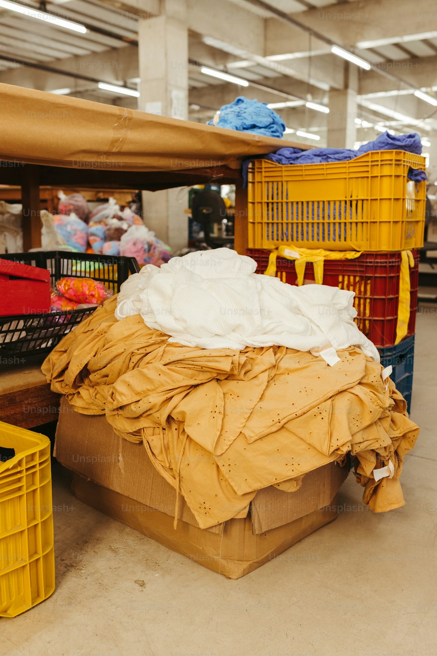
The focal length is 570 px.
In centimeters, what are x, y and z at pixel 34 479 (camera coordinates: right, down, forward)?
(-50, 41, 156)

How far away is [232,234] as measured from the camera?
30.4 ft

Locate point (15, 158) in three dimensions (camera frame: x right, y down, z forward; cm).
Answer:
(-71, -59, 200)

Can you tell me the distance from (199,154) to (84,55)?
1072 cm

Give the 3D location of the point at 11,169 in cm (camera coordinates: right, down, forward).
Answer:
(-128, -98, 353)

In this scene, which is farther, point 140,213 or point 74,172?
point 140,213

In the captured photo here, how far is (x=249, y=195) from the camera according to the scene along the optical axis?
2973mm

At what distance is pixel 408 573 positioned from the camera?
70.5 inches

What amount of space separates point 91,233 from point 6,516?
5299 mm

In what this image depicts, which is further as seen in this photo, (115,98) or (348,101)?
(115,98)

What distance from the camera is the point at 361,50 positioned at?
11766mm

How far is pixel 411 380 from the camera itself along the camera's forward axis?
313 centimetres

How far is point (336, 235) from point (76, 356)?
4.60 ft

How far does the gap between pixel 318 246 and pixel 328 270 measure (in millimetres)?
139

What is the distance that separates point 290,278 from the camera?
115 inches

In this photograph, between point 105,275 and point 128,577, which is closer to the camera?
point 128,577

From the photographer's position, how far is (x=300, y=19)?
9.41 meters

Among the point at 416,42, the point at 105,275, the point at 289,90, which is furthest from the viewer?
the point at 289,90

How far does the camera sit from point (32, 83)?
13.0 meters

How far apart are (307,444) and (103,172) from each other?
90.1 inches

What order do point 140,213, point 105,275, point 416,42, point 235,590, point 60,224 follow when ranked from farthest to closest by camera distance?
point 416,42 → point 140,213 → point 60,224 → point 105,275 → point 235,590

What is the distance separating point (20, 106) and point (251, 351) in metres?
1.03

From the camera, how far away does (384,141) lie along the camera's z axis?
2.56 meters
